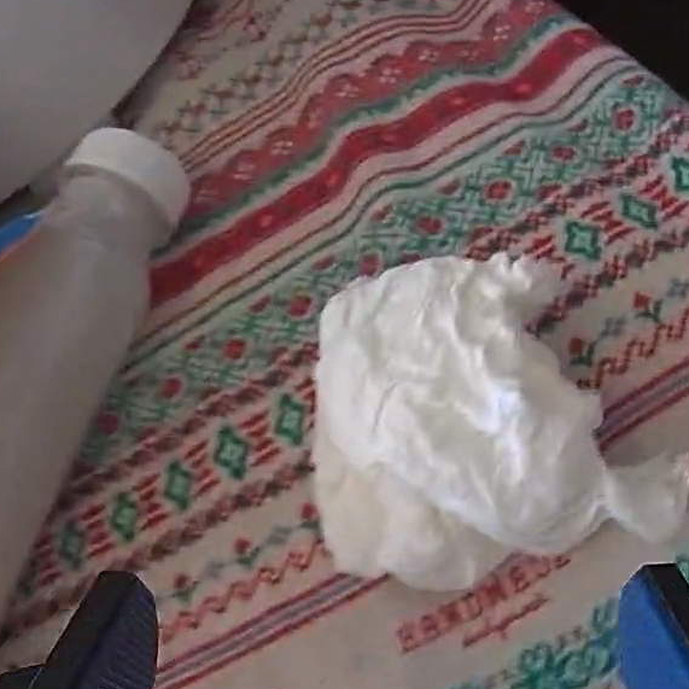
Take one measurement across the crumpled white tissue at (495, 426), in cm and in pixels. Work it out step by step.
Actual size ~ 6.0 cm
Edges: (473, 259), (513, 554)
Size in pixels = sqrt((513 - 473)**2 + (554 - 259)**2) = 298 px
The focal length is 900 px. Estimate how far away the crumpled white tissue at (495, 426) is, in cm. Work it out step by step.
Distance = focal length * actual size / size in pixels = 900 * 6.0 / 298 = 18.1 cm
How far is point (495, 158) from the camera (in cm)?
25.2
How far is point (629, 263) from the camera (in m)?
0.216
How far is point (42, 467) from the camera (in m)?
0.225
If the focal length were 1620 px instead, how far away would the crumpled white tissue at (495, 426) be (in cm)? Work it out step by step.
Distance = focal length * actual size / size in pixels = 1620 * 6.0 / 298 = 32.6 cm
